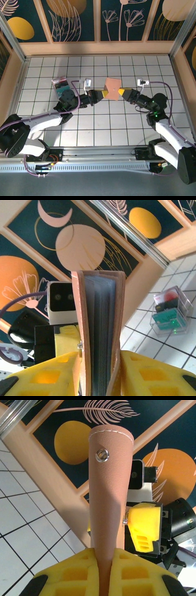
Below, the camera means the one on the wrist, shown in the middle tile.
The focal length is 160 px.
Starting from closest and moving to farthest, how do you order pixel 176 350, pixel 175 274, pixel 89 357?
pixel 89 357 < pixel 176 350 < pixel 175 274

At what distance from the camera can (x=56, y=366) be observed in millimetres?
71

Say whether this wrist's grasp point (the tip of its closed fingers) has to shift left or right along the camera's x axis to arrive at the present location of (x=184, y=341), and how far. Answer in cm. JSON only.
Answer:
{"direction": "right", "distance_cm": 22.4}

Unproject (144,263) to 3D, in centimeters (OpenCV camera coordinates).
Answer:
(25.4, -19.1, 88.8)

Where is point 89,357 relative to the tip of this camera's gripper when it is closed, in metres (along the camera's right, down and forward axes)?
(-0.006, 0.001, 0.005)

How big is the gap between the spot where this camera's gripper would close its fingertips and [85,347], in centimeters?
1.0

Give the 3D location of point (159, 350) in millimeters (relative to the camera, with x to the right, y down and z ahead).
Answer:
(180, 153, 469)

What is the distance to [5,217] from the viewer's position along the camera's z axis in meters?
0.736

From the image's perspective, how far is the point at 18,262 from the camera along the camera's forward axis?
2.459 ft

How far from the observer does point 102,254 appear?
84.2 cm

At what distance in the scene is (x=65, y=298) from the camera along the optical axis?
8.89 inches

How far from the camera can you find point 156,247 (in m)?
0.860

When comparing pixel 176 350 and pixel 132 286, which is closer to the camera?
pixel 176 350

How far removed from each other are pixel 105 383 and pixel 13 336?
0.733 feet

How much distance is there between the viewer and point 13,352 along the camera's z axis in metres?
0.348

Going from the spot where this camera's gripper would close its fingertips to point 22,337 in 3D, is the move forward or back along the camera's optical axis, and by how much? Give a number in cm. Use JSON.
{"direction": "forward", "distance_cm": 17.6}

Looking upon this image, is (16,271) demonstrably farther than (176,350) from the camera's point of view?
Yes

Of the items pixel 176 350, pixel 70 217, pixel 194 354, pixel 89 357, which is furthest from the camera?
pixel 70 217

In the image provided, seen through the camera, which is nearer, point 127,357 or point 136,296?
point 127,357

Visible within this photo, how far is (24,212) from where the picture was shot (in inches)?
29.67

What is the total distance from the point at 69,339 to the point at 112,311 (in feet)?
0.274

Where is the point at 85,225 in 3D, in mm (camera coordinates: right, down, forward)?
(-66, -368, 819)

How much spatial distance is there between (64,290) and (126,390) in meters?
0.174

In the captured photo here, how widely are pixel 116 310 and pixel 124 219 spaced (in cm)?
85.6

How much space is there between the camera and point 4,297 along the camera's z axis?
73.6 centimetres

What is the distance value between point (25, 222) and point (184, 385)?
0.883 m

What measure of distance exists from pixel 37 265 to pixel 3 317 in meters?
0.290
